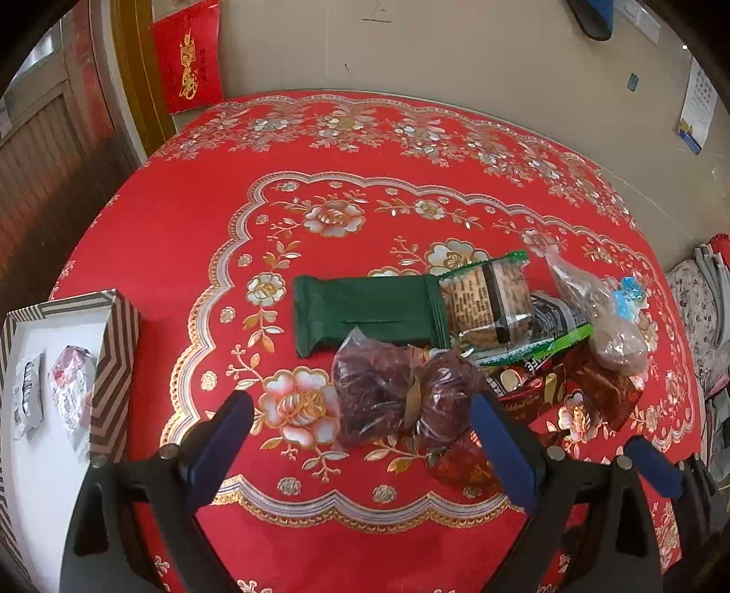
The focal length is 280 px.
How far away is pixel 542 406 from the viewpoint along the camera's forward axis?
0.459ft

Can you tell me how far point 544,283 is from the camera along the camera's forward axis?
8.03 inches

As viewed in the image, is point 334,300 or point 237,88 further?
point 237,88

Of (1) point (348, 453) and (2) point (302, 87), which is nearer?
(1) point (348, 453)

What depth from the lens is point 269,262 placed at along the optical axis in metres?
0.191

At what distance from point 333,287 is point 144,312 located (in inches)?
5.73

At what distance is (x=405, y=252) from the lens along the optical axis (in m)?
0.205

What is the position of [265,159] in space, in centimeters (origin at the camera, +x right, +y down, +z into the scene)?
(-10.4, -16.8, 26.0)

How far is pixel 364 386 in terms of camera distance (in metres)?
0.116

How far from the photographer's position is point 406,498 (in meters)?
0.125

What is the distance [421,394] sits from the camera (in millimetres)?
120

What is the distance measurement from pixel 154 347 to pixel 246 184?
0.570 ft

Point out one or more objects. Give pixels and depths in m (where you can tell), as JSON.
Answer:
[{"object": "beige wall", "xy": [456, 54]}, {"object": "dark green packet", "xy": [365, 314], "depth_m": 0.164}, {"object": "striped box", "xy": [114, 356]}, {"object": "red tablecloth", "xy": [191, 236], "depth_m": 0.200}, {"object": "clear cracker pack", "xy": [488, 300]}]

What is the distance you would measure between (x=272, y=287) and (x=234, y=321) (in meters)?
0.035

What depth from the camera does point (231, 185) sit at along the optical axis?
0.235m

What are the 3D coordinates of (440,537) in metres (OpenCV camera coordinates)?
(0.044, 0.124, 0.113)

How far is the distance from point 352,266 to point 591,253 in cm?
27.7

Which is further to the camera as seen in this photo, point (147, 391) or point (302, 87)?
point (302, 87)
